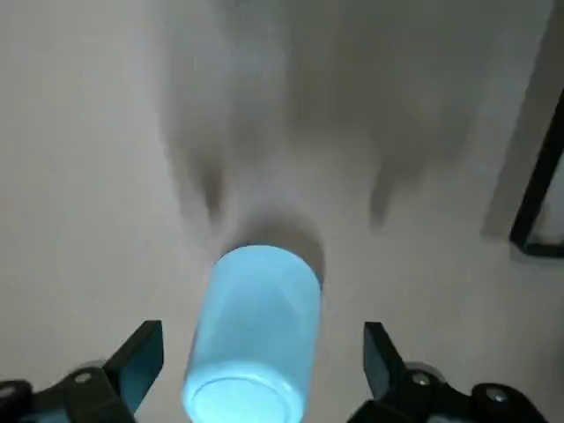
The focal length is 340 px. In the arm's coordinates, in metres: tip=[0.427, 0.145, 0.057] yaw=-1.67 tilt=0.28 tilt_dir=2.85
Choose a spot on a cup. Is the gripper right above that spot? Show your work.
Cup: pixel (256, 326)
Spot straight below the gripper: (265, 327)
Error right in the picture ≈ -0.004 m
Error up in the picture ≈ 0.003 m
Picture right, in the arm's axes = (cos(yaw), sin(yaw)) = (cos(-1.67), sin(-1.67)) = (-0.099, -0.995)
Picture up, in the arm's axes = (-sin(yaw), cos(yaw)) = (0.995, -0.099)
Move = error right × picture right + error up × picture up = -0.004 × (-0.099, -0.995) + 0.003 × (0.995, -0.099) = (0.003, 0.004) m
Target = tip + move = (0.427, 0.145) + (0.003, 0.004) = (0.430, 0.149) m
Length of the move = √(0.003² + 0.004²) = 0.005 m
Lined up (within 0.02 m)? 0.005 < 0.02, so yes
